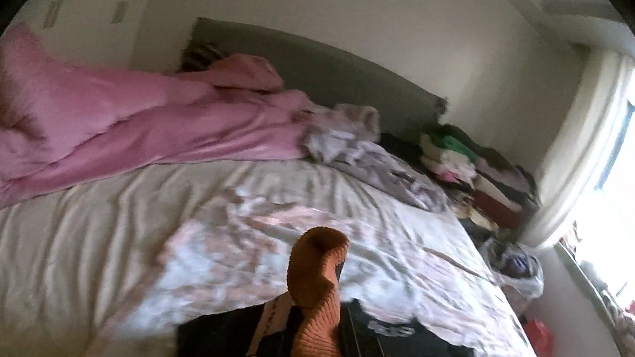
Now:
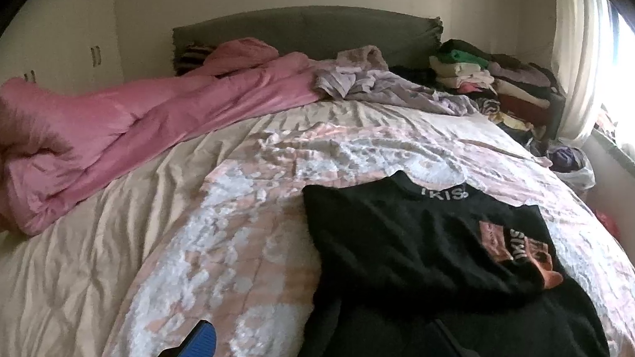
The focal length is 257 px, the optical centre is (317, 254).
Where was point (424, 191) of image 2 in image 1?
[372, 325]
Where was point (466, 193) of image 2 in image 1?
[412, 330]
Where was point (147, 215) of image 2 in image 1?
[101, 264]
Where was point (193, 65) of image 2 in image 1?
[199, 64]
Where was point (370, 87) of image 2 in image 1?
[355, 159]
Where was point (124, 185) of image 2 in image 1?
[87, 200]
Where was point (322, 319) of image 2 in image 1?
out of view
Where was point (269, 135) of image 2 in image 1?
[241, 201]
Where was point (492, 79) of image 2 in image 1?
[474, 174]
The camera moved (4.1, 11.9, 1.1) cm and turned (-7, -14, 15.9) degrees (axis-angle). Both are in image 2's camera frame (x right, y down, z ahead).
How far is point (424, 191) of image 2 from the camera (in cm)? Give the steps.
Same point in image 1: (372, 325)
Lens distortion: too large to triangulate
Depth ~ 35.2 cm
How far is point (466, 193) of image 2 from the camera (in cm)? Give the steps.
Same point in image 1: (412, 330)
Lens distortion: too large to triangulate
Depth ~ 35.8 cm
